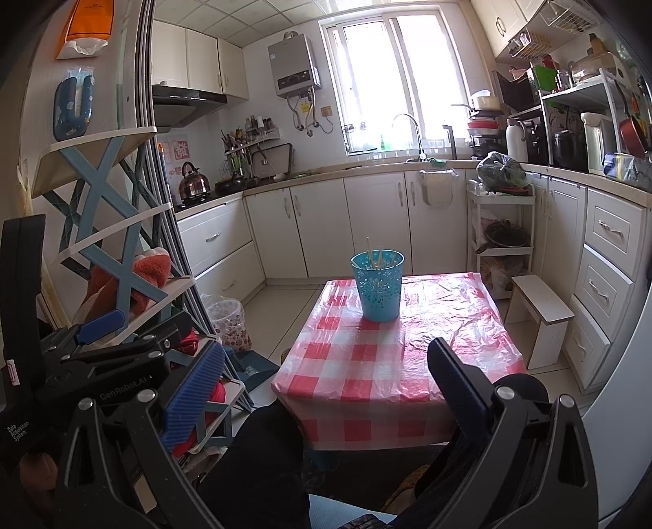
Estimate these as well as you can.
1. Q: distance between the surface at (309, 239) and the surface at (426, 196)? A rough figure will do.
0.8 meters
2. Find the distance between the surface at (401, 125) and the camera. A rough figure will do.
1.7 meters
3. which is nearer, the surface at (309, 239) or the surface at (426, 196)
the surface at (426, 196)
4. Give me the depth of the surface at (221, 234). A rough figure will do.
1.5 meters
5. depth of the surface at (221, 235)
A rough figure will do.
1.5 meters
